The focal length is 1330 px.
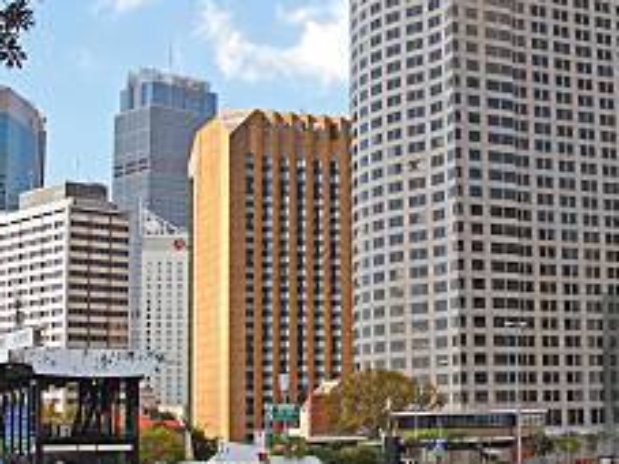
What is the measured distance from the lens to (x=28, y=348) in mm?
61985

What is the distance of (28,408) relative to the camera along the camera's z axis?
2660 inches

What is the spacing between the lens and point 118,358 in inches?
2458

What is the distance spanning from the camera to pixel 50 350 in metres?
60.9

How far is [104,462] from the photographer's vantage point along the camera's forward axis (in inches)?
2452

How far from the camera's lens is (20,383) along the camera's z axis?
71.9 metres

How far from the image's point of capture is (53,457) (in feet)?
205
